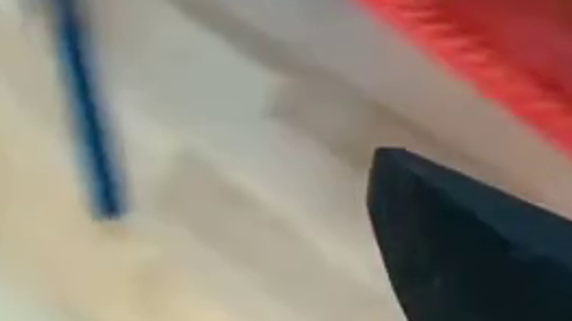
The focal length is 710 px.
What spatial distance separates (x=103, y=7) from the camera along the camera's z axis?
286mm

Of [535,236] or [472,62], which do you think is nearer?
[535,236]

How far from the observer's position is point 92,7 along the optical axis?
0.288 metres

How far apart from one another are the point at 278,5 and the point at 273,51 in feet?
0.057

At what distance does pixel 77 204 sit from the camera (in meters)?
0.294

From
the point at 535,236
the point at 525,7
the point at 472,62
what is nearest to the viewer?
the point at 535,236

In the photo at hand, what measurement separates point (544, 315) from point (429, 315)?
22 mm

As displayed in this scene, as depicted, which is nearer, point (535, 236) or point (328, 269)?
point (535, 236)

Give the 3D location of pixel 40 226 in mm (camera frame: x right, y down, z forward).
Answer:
(-105, 29, 299)

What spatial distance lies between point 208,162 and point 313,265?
5.3 cm

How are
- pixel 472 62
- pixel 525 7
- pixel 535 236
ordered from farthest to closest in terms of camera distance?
pixel 525 7 > pixel 472 62 > pixel 535 236

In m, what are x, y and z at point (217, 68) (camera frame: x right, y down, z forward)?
(-0.027, -0.035, 0.276)

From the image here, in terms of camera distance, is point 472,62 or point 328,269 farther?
point 328,269

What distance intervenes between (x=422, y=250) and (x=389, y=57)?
6.58 inches

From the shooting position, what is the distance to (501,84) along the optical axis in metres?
0.209

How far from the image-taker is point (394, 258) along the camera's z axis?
0.107 metres

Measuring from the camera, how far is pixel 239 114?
0.275 m

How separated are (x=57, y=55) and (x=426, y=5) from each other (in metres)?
0.150

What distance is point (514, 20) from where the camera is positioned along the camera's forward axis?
25.0cm

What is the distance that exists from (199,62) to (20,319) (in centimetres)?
13.9

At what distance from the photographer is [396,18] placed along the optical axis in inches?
8.24

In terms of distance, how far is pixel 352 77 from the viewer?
0.864 ft

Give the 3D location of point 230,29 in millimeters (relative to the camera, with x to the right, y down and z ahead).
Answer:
(-21, -50, 273)
